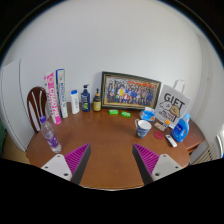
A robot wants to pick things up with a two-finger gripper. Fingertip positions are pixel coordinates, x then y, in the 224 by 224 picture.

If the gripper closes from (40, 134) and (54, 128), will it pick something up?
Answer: No

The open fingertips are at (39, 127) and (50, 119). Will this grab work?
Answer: Yes

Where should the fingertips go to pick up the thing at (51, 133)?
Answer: [[38, 127], [51, 121]]

